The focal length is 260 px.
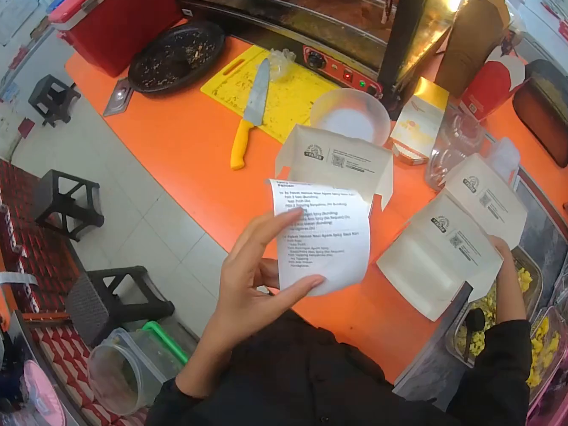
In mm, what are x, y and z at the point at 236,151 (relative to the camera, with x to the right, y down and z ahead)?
(-113, -145, 597)

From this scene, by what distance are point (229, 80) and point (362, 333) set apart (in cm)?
73.5

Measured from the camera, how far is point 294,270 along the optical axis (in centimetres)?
22.5

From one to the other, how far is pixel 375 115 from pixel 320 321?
467 mm

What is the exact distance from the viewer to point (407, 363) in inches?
18.51

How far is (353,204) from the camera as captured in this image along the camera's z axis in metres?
0.22

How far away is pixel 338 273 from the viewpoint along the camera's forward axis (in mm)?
220

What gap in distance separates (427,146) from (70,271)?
179.6 cm

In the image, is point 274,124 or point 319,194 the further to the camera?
point 274,124

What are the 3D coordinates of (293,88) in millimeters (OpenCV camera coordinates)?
(23, -335, 645)

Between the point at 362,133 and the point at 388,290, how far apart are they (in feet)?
1.14

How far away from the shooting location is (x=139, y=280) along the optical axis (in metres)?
1.29

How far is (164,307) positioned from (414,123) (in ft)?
4.64

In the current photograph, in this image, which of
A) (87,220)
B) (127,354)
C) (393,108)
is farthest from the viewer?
(87,220)

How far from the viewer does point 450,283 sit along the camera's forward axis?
1.594 feet

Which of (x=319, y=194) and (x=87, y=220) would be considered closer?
(x=319, y=194)

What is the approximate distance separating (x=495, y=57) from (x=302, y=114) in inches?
21.28

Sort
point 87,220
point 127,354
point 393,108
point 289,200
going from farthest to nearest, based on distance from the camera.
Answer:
point 87,220, point 127,354, point 393,108, point 289,200

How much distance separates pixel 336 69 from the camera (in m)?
0.58

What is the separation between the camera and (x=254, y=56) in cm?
69.5

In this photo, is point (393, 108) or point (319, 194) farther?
point (393, 108)

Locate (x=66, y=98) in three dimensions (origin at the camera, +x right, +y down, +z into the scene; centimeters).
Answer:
(-224.4, -119.5, 178.2)

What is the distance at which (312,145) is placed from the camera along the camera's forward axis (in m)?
0.48
